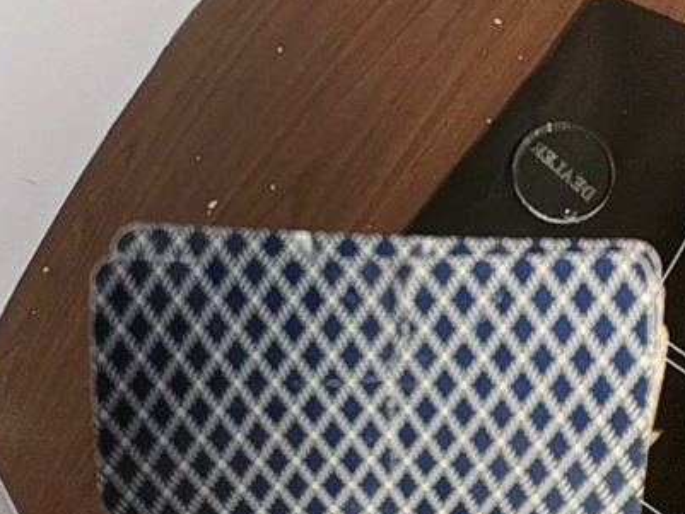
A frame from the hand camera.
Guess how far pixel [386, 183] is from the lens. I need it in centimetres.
37.3
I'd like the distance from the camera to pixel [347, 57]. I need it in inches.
16.3
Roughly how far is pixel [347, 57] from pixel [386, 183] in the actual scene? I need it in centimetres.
11.3
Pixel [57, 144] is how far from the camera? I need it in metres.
0.500
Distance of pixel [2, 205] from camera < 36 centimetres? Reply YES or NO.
NO
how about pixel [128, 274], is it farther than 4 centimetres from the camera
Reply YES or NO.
YES
